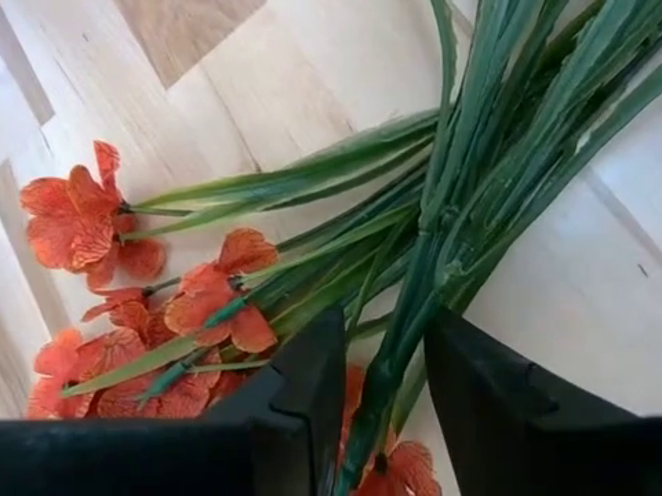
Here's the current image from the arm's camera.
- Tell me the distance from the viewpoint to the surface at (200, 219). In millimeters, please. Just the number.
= 145
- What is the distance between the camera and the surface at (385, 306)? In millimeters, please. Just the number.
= 124
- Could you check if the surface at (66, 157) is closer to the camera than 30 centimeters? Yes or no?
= yes
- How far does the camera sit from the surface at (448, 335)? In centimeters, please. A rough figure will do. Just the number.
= 9
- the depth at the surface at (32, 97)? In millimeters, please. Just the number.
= 188
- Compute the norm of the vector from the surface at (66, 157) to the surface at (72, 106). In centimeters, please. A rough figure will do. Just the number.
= 2
